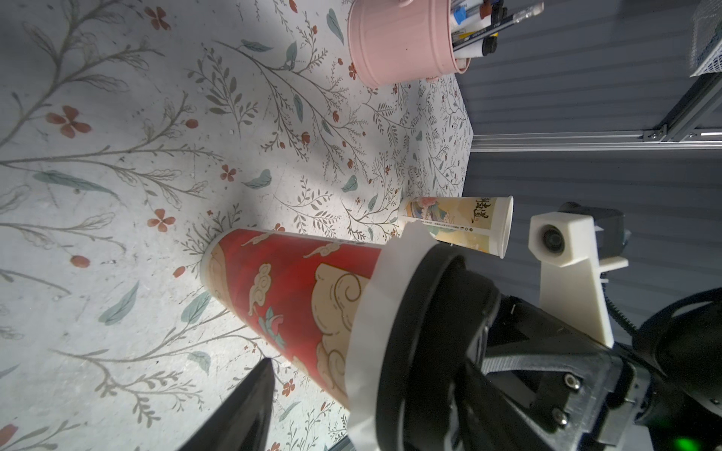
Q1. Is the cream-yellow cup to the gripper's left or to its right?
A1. Right.

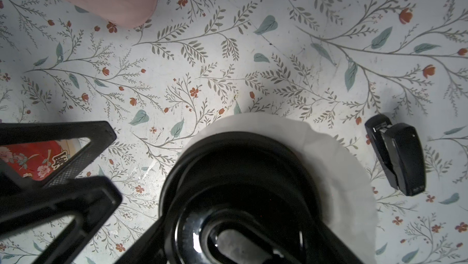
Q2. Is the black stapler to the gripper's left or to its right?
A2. Right.

